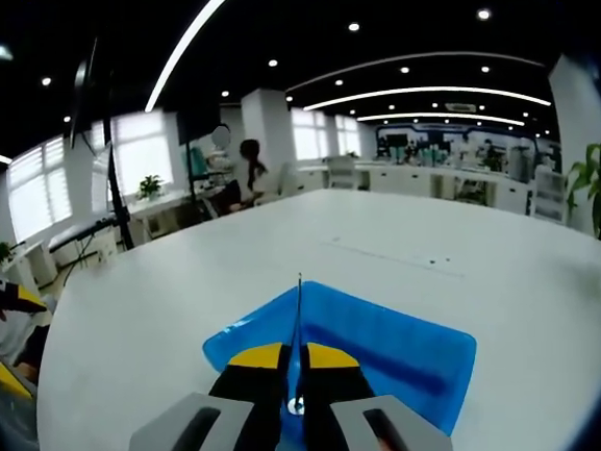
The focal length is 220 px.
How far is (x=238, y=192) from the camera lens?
2.367 metres

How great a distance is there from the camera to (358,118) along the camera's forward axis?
5687 mm

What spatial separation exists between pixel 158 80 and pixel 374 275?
3.632 m

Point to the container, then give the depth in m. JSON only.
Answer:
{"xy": [394, 351], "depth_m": 0.151}

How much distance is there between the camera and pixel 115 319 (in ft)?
0.724

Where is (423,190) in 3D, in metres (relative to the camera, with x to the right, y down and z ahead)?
(1.361, -0.408, 2.155)

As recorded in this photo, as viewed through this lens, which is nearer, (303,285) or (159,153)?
(303,285)

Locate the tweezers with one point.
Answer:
(299, 302)

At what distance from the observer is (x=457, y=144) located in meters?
3.850

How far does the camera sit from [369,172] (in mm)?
2650

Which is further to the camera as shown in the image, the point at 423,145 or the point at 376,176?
the point at 423,145

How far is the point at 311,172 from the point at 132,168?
3.296 meters

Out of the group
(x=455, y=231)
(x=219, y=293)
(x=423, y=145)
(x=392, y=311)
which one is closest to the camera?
(x=392, y=311)

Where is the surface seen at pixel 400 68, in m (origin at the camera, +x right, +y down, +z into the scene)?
(1.773, -2.796, 2.855)

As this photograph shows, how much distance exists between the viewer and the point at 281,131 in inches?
165.73

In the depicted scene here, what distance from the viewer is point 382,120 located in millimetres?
5373

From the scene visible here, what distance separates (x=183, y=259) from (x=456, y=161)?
5.386 meters

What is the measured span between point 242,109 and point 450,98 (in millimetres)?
4997

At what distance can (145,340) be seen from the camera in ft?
0.625
